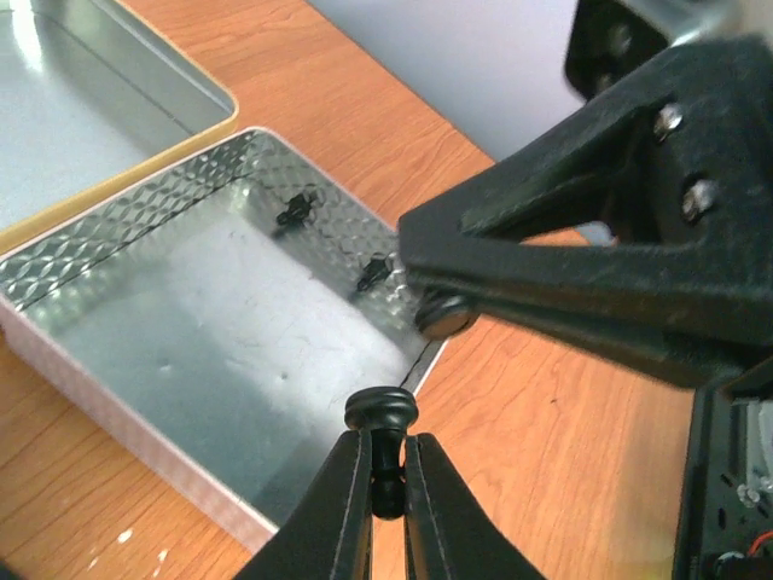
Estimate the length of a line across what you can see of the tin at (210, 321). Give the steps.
Physical size ≈ 17.9 cm
Edge pixels: (112, 434), (333, 181)
Size in the image = √((333 - 112)² + (434 - 181)²) = 336 px
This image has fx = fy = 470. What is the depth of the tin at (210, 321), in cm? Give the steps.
Distance = focal length × physical size / size in the image = 470 × 17.9 / 336 = 25.0 cm
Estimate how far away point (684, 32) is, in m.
0.127
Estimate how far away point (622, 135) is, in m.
0.109
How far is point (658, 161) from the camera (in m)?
0.104
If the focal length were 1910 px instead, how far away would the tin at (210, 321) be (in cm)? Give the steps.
Distance = focal length × physical size / size in the image = 1910 × 17.9 / 336 = 101.8 cm
